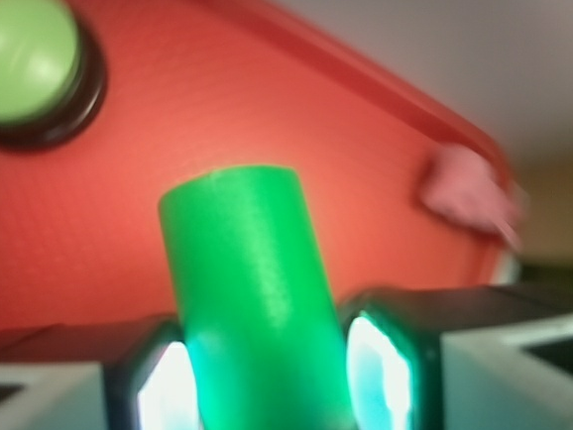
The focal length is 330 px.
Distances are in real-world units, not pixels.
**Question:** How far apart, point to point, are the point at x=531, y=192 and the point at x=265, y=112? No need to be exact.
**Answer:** 20 cm or so.

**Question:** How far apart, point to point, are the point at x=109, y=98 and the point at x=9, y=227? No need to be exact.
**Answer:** 9 cm or so.

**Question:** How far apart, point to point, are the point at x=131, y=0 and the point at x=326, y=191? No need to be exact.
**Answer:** 17 cm or so.

